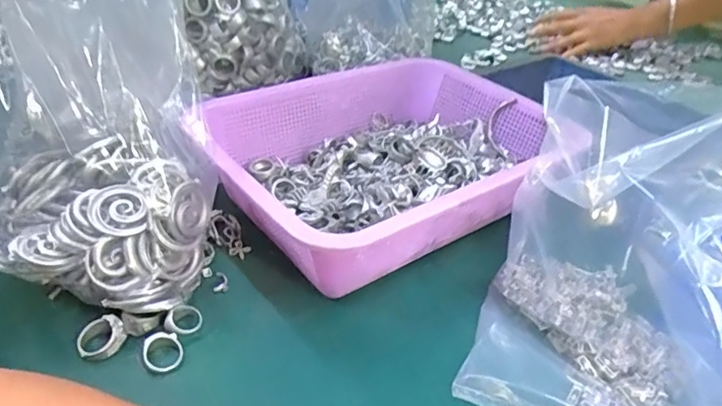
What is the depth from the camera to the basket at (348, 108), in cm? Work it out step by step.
Edge pixels: (224, 190), (544, 120)
Real size parallel to the image plane: about 28.7 cm
Apparent size = sqrt((544 - 224)^2 + (190 - 120)^2) = 328 px
Focal length: about 540 px
Depth = focal length * real size / apparent size = 540 * 28.7 / 328 = 47.2 cm
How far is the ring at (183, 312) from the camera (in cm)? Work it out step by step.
Edge pixels: (164, 320), (203, 320)
Real size parallel to the image plane: about 2.6 cm
Apparent size = 203 - 164 = 39 px
Depth = focal length * real size / apparent size = 540 * 2.6 / 39 = 36.0 cm
